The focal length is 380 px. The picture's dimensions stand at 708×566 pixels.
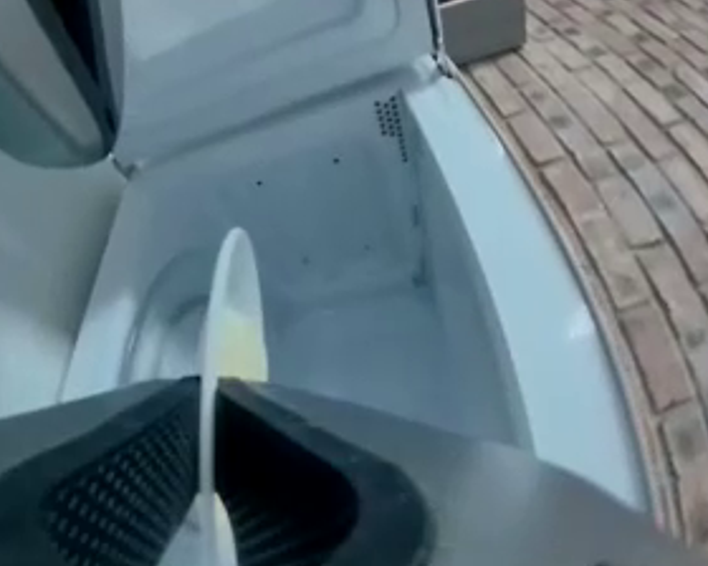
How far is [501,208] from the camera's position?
16.7 cm

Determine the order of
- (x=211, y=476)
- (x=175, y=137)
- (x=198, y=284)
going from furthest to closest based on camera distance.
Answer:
1. (x=198, y=284)
2. (x=175, y=137)
3. (x=211, y=476)

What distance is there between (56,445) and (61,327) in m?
0.172

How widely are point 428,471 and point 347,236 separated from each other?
1.025 ft

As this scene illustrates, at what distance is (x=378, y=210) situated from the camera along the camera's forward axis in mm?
340

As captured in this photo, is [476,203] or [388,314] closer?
[476,203]

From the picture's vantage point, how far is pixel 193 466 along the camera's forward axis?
102 mm

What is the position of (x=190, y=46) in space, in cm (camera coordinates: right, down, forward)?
(-8.6, -13.4, 17.5)

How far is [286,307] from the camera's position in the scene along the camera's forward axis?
44.2cm

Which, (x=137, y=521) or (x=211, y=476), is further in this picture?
(x=211, y=476)

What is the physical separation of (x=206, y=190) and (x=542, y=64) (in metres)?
0.704

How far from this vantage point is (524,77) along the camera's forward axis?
2.165ft

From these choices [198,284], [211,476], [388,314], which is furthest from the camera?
[388,314]

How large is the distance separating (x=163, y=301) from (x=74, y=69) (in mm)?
182

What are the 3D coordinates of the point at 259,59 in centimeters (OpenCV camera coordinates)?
(-4.8, -12.7, 19.0)

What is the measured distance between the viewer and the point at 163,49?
0.564ft

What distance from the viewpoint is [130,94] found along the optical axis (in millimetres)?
191

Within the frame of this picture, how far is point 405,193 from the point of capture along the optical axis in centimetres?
30.3

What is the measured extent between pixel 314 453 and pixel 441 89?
202 millimetres

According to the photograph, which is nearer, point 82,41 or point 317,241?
point 82,41

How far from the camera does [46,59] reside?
5.0cm

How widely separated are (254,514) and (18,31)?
121 millimetres

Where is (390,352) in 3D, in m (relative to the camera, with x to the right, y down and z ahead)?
(0.039, 0.072, 0.423)
